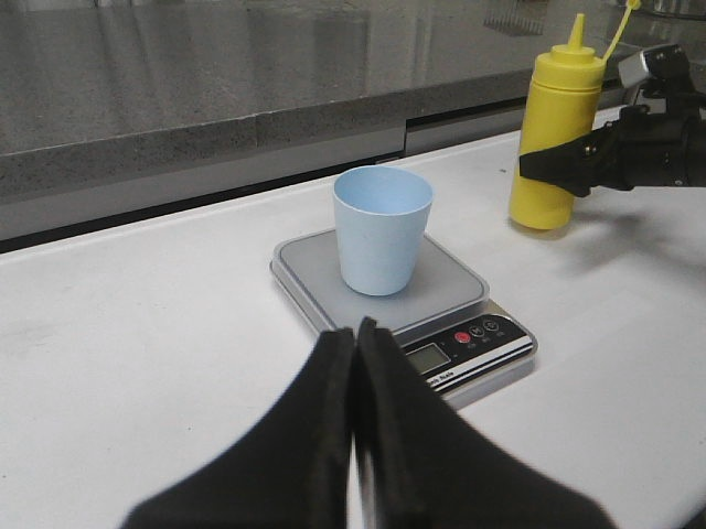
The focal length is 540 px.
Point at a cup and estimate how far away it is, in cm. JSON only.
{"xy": [381, 201], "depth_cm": 44.4}
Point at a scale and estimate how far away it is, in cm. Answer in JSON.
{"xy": [461, 342], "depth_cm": 41.1}
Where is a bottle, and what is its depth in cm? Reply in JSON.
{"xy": [567, 76], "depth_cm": 47.7}
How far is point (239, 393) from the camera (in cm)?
38.8
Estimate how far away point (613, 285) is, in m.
0.514
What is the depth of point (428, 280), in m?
0.449
